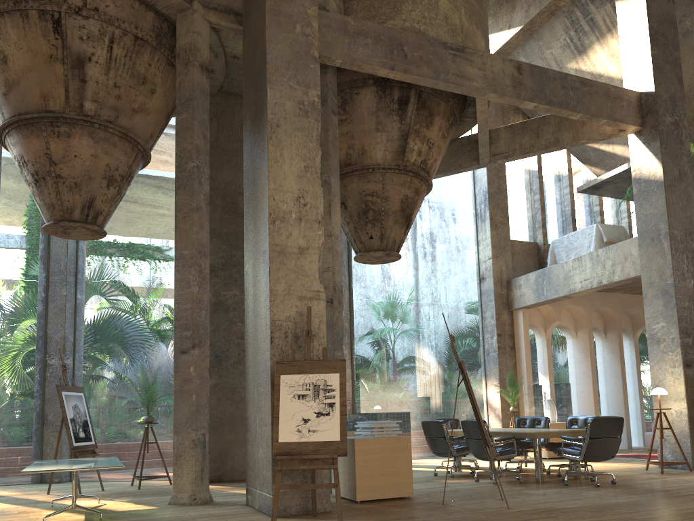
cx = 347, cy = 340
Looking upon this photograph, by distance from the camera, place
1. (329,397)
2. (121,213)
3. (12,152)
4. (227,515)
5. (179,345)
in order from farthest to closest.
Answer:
1. (121,213)
2. (12,152)
3. (179,345)
4. (227,515)
5. (329,397)

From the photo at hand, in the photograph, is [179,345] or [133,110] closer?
[179,345]

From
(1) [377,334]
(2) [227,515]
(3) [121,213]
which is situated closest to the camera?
(2) [227,515]

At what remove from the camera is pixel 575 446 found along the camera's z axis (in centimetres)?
802

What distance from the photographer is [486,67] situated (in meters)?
8.92

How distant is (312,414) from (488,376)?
9.03m

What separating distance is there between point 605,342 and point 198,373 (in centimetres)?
1147

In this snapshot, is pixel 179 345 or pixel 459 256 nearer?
pixel 179 345

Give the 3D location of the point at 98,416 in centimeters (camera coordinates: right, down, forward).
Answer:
(-1557, 470, 3733)

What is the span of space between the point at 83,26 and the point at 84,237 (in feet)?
9.07

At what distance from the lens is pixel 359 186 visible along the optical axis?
31.5 ft

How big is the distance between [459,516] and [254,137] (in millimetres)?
4753

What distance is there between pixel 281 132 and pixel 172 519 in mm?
4225

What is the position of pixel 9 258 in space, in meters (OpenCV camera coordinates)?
(-12.61, -3.08, 22.28)

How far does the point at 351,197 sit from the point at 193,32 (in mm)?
3315

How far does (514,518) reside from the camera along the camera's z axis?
18.0 ft

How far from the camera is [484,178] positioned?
1425 cm

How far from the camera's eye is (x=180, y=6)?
25.5 ft

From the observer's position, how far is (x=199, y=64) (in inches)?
306

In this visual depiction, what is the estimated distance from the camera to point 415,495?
7.27 m

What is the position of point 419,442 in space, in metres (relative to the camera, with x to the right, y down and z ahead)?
(5.95, 8.29, 48.66)

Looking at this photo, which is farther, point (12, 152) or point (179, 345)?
point (12, 152)

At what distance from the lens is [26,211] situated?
41.3 metres
